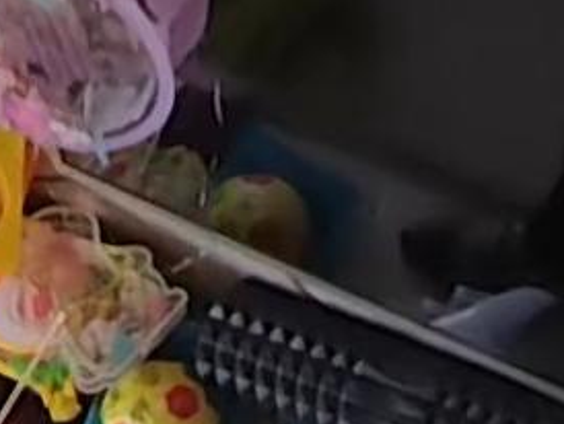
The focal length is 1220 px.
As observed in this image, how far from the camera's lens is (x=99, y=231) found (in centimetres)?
136.0

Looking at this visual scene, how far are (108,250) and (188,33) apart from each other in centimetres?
68.2

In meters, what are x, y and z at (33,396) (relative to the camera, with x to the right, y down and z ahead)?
(-0.271, 0.201, 1.336)

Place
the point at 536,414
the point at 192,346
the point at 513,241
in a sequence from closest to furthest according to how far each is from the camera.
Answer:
the point at 536,414, the point at 192,346, the point at 513,241

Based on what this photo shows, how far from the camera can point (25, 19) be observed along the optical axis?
70.8 cm

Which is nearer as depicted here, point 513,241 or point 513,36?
point 513,241

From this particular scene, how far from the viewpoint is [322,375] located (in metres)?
1.30

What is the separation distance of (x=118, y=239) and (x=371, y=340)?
0.30m

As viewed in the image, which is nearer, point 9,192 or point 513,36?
point 9,192

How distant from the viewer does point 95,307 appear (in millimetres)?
1319

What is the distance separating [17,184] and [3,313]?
0.15 meters

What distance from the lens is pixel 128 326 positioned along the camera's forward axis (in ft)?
4.35

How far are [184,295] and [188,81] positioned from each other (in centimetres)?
36.5

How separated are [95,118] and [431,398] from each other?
662mm

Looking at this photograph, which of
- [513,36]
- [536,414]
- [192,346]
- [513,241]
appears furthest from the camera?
[513,36]

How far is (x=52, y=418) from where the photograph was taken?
4.415 feet

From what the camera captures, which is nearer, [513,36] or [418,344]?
[418,344]

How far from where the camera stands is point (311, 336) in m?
1.31

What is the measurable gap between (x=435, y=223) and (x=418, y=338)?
0.43 m

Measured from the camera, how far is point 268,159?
4.837 feet

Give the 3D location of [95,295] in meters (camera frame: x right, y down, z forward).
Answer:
(-0.201, 0.090, 1.320)

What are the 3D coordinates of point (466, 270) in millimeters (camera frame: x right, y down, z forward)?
(244, 77, 1646)

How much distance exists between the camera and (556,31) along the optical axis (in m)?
1.92
